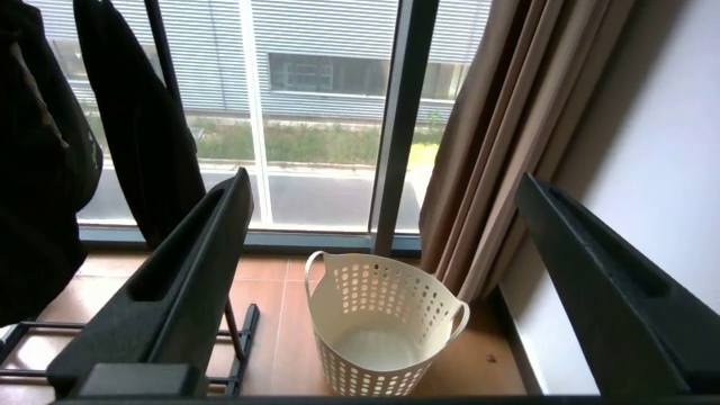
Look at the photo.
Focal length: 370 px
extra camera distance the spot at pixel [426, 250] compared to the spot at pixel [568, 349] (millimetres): 419
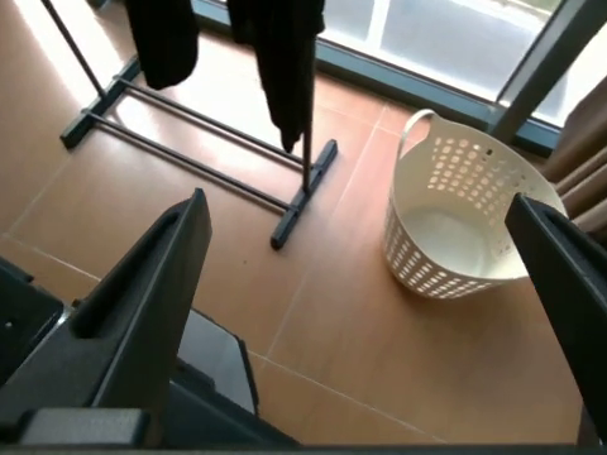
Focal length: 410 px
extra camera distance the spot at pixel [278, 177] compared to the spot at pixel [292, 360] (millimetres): 191
